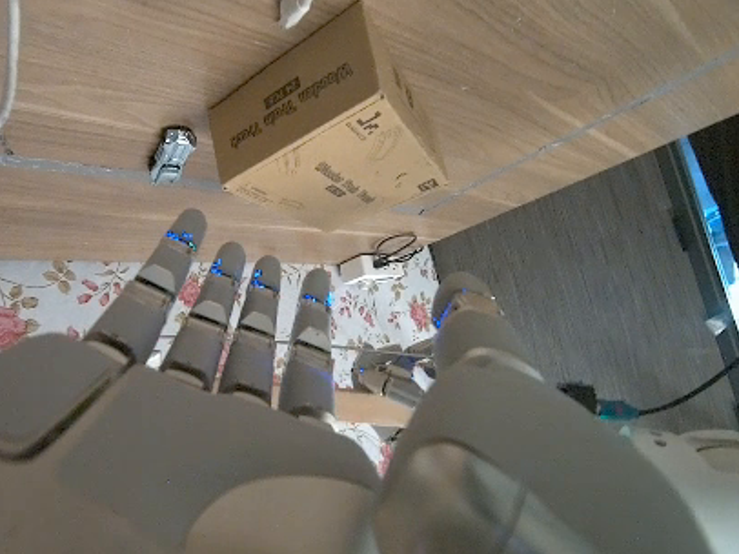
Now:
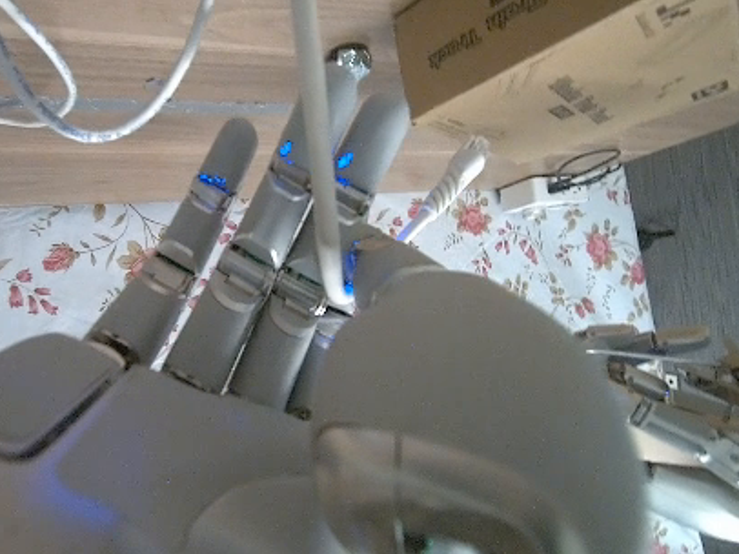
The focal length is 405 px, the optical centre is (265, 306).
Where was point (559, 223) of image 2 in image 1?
[388, 294]
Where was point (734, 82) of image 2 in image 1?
[439, 181]
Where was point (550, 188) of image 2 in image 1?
[374, 264]
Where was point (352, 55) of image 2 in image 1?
[178, 134]
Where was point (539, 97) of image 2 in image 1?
[313, 176]
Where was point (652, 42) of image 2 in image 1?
[368, 144]
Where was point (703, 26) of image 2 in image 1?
[393, 137]
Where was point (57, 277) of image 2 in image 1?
out of view
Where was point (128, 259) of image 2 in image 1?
out of view
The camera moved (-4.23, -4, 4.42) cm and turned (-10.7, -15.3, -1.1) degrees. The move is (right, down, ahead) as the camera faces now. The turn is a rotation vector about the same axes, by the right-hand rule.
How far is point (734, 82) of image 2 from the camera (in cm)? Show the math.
Same point in image 1: (439, 181)
Lens distortion: small, but non-square pixels can throw off triangulation
Estimated depth ~ 27.5 cm
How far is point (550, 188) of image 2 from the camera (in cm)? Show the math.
Same point in image 1: (374, 264)
Lens distortion: small, but non-square pixels can throw off triangulation
Estimated depth ~ 72.9 cm
